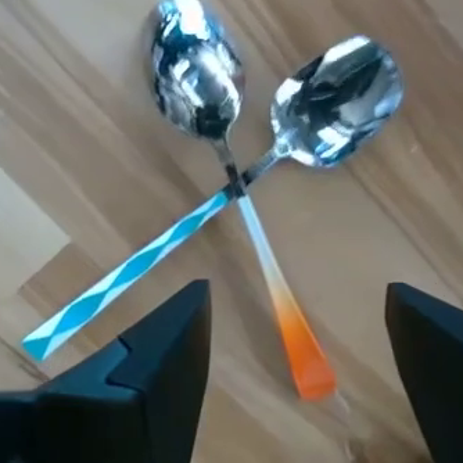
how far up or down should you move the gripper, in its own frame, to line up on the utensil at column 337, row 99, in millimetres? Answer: Up 41mm.
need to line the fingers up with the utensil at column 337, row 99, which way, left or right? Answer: Right.
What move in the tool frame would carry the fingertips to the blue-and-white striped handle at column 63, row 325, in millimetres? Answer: Left 90mm, then down 42mm, then forward 53mm.
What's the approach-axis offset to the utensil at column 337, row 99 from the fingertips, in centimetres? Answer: Around 7.0cm.
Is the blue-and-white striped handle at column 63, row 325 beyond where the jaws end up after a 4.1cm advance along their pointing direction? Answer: Yes.
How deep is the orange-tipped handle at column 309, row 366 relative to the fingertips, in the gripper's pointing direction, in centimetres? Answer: Around 6.0cm.
